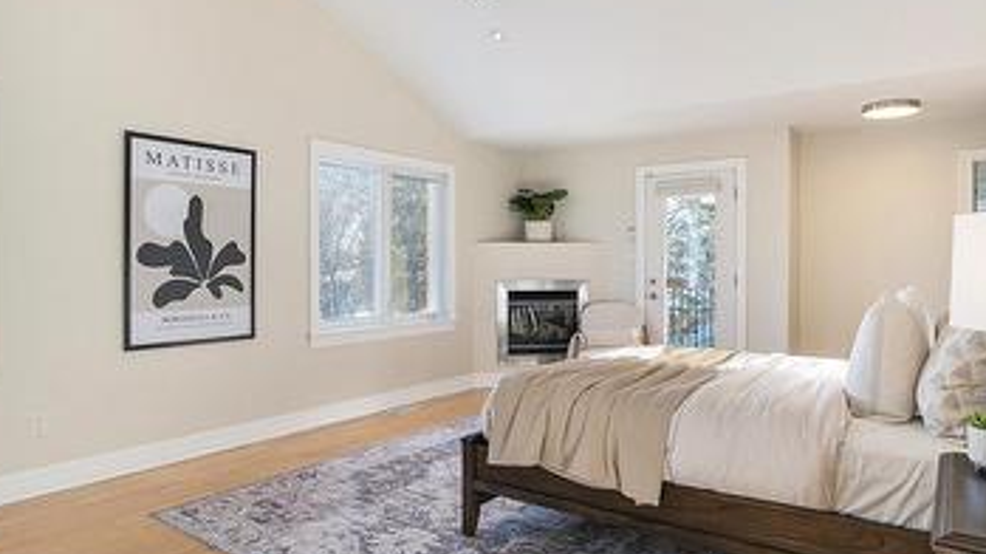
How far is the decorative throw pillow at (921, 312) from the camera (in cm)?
253.3
